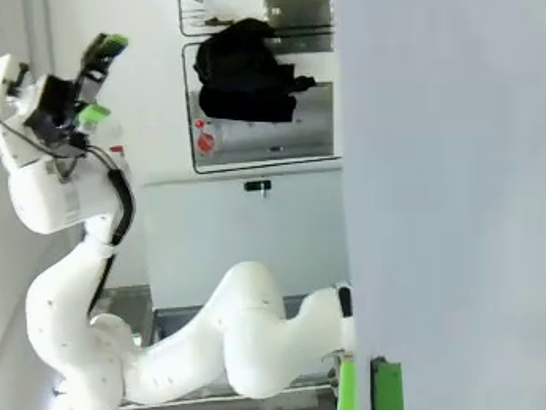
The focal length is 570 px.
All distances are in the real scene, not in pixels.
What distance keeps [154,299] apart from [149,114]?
173.0 cm

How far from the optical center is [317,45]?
4231 millimetres

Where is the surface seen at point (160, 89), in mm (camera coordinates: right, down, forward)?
(-901, -903, 4392)

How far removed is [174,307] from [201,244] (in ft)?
2.377

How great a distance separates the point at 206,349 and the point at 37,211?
0.393 meters

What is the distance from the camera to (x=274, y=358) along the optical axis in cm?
89.3

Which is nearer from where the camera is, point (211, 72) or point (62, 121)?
point (62, 121)

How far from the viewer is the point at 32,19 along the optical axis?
12.805ft

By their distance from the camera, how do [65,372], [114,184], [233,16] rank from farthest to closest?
[233,16] → [65,372] → [114,184]

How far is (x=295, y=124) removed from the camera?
15.192 feet

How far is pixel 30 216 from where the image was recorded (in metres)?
0.769

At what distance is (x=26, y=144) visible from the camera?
2.257 ft

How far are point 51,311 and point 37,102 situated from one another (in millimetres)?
398

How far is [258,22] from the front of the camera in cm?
414.8

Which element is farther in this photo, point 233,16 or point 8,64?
point 233,16

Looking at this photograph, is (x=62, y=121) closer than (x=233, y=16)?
Yes

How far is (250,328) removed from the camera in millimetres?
912

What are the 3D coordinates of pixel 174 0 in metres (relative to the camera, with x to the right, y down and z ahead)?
(-0.773, -1.522, 4.077)

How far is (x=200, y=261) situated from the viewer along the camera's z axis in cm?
504.7

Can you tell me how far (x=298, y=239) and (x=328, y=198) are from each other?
454 millimetres

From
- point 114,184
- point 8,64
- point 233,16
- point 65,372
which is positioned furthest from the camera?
point 233,16

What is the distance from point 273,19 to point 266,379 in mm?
3675

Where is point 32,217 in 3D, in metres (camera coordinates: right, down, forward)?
(-0.346, 0.015, 0.768)
